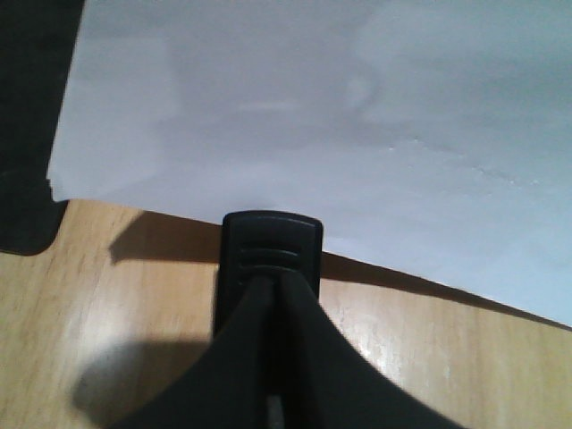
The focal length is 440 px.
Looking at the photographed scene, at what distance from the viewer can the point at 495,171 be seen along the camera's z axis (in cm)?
23.8

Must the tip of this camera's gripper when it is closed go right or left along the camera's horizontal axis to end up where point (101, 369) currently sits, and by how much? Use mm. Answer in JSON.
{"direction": "left", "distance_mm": 80}

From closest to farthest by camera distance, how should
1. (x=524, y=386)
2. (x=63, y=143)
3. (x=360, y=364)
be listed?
(x=360, y=364) < (x=524, y=386) < (x=63, y=143)

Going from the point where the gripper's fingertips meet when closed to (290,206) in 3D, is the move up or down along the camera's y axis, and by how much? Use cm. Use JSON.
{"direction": "up", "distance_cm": 2.5}

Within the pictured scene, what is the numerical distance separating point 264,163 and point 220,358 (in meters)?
0.162

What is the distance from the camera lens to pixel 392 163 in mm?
236

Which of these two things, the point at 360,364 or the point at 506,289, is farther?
the point at 506,289

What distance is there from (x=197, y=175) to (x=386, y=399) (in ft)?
0.587

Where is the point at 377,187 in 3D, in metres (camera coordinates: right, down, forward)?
(0.053, -0.005, 0.234)

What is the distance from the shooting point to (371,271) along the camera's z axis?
22.4 centimetres

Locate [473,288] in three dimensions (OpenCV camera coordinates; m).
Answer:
(0.097, 0.045, 0.220)

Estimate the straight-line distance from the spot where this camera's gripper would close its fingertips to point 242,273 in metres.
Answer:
0.016

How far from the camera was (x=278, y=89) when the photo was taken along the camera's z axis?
244 mm

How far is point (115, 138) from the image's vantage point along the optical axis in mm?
233

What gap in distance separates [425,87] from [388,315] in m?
0.124

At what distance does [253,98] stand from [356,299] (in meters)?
0.119

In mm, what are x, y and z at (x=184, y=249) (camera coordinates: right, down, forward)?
(-46, 27, 224)

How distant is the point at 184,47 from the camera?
0.249 meters

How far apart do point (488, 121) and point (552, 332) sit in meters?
0.110

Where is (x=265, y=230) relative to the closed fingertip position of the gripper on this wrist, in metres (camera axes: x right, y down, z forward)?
(-0.003, -0.020, 0.011)

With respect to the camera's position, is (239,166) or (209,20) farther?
(209,20)

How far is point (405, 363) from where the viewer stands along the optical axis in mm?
206

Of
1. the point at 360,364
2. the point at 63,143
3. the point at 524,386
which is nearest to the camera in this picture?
the point at 360,364

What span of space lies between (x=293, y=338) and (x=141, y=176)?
16.5 cm

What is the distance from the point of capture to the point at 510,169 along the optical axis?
0.782 feet

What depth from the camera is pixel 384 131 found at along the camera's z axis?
0.785ft
